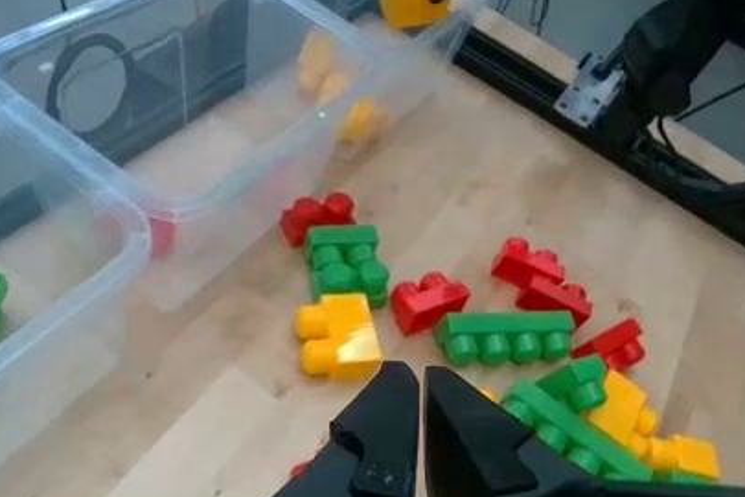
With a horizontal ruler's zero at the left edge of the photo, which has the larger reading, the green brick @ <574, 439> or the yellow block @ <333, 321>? The green brick.
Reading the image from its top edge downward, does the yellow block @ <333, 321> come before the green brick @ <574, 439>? Yes.
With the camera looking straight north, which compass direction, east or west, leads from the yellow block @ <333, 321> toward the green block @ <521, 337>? East.
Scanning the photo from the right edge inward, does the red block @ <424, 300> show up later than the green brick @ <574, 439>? Yes.
